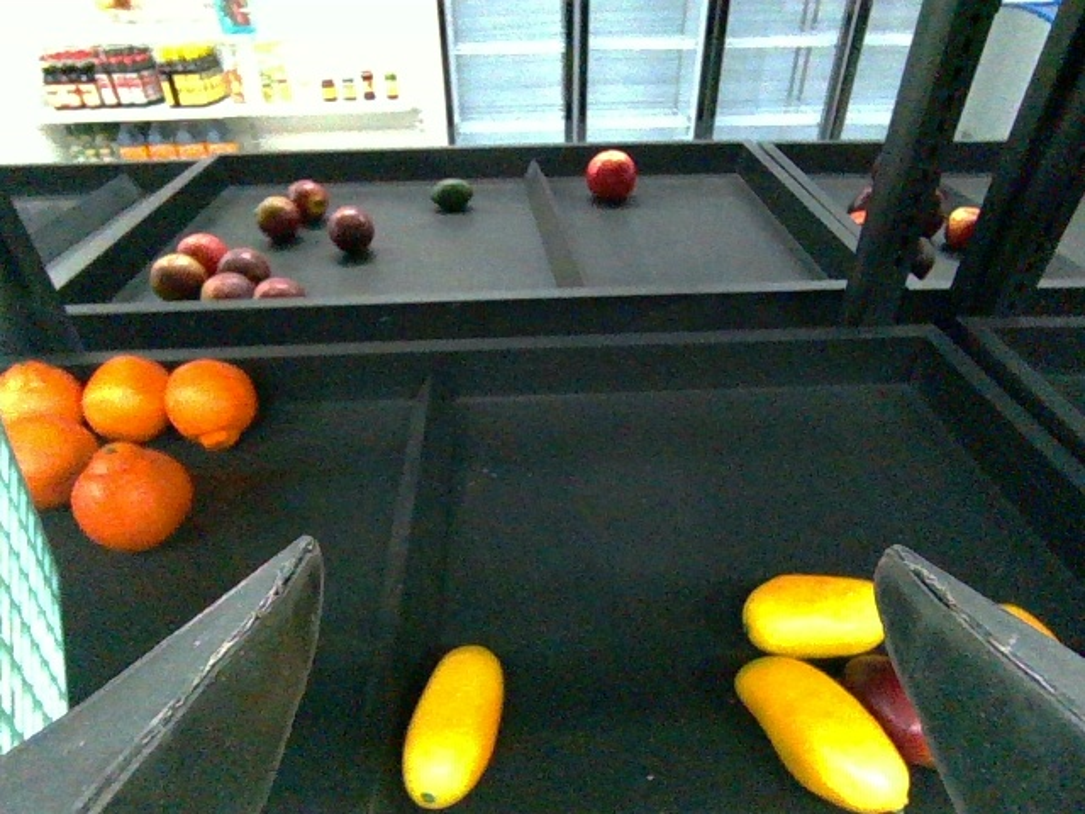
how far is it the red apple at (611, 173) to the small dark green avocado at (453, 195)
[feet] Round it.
1 foot
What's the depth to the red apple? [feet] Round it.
4 feet
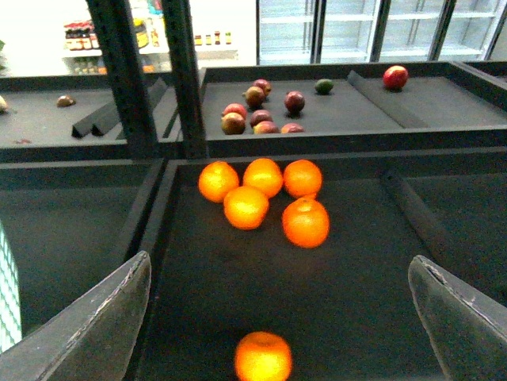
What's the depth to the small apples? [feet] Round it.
4 feet
